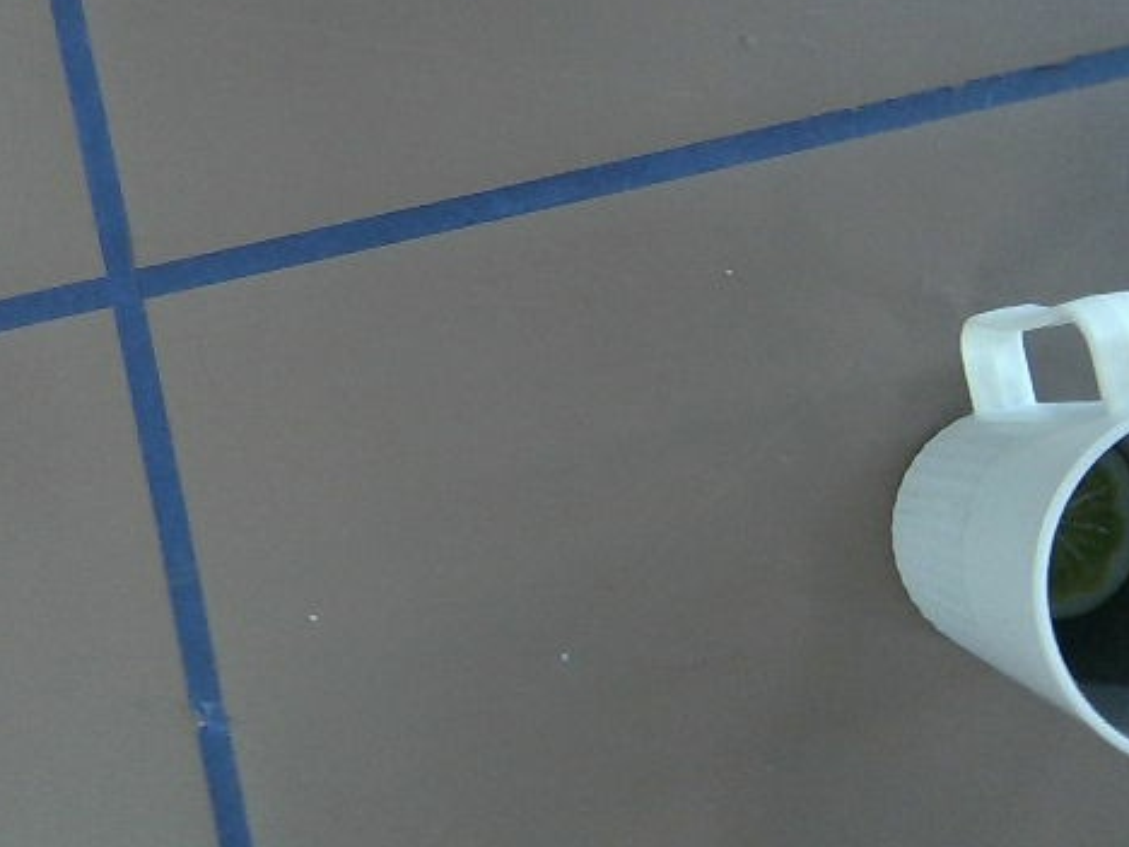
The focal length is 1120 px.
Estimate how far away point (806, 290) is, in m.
0.352
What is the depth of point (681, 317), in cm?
35.2
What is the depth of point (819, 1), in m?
0.355
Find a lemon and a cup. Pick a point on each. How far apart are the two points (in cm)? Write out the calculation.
Lemon: at (1096, 541), depth ≈ 33.5 cm
Cup: at (985, 510), depth ≈ 28.9 cm
Gap in the image plane ≈ 5.7 cm
Depth gap = 33.5 - 28.9 = 4.6 cm
Straight-line distance = √(gap in the image plane² + depth gap²) = √(5.7² + 4.6²) = 7.3 cm
